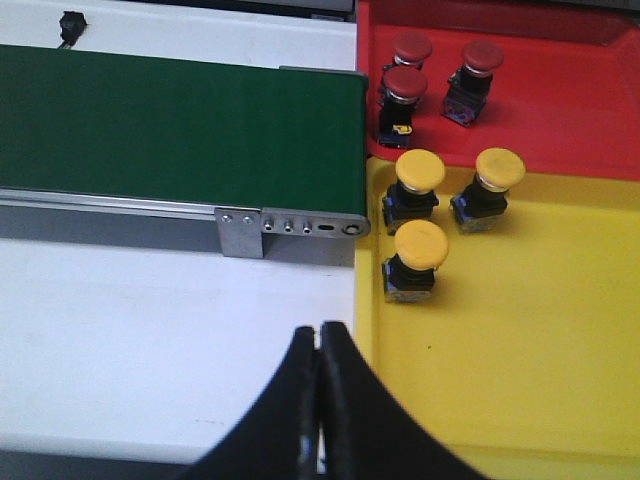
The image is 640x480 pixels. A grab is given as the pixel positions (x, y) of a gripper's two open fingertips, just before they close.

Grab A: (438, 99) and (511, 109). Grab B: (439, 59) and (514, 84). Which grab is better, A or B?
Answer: B

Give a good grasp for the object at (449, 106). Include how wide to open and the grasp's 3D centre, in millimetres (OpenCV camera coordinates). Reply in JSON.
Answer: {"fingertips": [[443, 70], [503, 88]], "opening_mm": 59, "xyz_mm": [149, -142, 473]}

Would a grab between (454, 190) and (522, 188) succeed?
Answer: Yes

